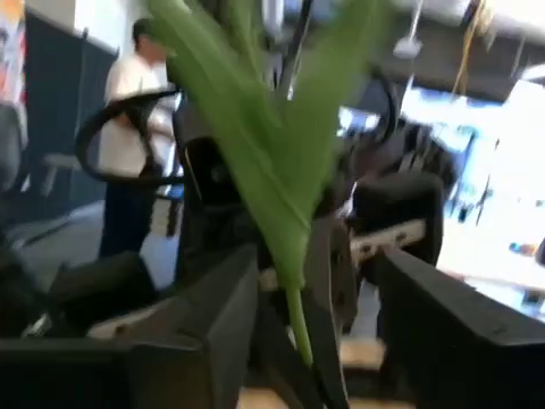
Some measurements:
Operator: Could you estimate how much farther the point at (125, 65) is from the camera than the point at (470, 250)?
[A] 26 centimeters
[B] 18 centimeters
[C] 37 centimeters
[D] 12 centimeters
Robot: C
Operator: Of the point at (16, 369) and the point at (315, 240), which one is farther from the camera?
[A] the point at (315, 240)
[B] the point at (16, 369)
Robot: A
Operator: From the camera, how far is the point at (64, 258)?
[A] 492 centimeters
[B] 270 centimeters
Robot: B
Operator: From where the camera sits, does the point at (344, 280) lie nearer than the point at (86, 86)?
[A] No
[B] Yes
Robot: B
